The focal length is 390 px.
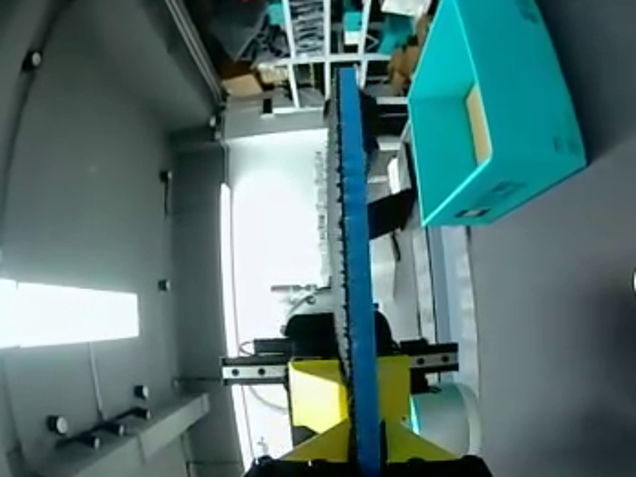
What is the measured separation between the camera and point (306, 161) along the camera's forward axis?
4.786m

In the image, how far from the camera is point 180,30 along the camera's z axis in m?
3.658

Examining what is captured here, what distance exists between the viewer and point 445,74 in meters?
0.682

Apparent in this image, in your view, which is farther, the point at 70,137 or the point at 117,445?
the point at 70,137

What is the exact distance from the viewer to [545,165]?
40.5 cm

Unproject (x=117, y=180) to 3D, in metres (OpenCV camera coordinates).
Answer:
(-2.195, -0.677, 3.774)

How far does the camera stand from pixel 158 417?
344.3 centimetres

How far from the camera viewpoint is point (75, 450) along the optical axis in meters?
2.253

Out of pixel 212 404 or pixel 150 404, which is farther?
pixel 212 404

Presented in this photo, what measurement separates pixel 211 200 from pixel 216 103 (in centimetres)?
140.3

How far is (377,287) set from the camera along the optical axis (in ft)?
7.187

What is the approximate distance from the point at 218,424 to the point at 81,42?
184.55 inches

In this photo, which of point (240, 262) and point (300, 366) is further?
point (240, 262)

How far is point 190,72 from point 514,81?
464.4cm

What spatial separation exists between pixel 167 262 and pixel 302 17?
11.190 ft

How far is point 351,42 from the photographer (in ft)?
11.912

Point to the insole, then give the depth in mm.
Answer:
[355,234], 80 mm

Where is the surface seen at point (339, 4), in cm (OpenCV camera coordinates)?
(12.2, -222.4, 316.0)
